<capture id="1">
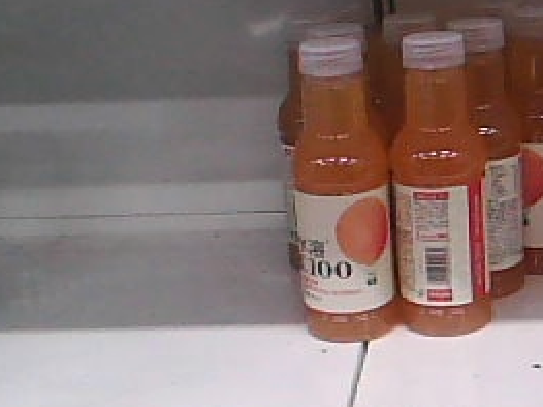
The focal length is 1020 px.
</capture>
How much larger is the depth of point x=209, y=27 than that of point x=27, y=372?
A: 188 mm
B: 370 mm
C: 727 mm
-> A: 188 mm
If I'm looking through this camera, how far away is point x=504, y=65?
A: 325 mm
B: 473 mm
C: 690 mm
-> C: 690 mm
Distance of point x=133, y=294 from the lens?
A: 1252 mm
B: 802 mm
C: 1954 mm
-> B: 802 mm
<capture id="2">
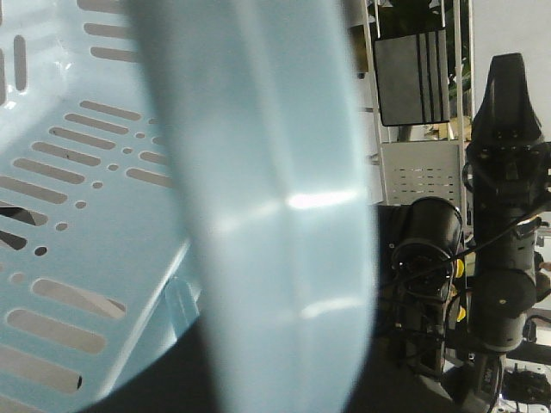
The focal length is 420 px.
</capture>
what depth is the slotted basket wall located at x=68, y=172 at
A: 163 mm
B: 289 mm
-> B: 289 mm
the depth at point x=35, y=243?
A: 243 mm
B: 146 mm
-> A: 243 mm
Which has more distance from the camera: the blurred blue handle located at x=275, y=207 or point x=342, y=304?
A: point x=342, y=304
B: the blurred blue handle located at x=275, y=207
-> A: point x=342, y=304
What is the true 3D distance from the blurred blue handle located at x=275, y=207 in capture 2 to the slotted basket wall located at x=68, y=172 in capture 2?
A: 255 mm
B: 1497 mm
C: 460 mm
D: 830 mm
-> A: 255 mm
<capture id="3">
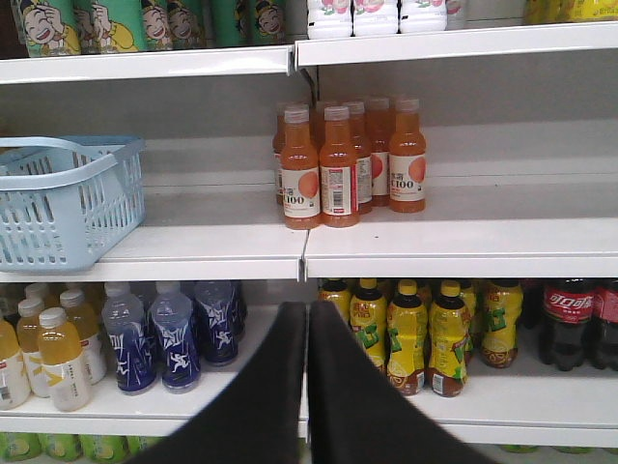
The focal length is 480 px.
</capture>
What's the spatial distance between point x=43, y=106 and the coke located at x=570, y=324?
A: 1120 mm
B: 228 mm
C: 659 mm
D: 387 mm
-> A: 1120 mm
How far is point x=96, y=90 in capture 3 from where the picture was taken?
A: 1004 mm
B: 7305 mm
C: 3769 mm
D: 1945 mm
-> A: 1004 mm
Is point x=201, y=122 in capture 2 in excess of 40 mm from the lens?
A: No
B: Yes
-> B: Yes
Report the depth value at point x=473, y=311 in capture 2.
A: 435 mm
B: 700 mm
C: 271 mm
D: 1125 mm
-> A: 435 mm
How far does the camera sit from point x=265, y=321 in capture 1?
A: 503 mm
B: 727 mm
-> B: 727 mm
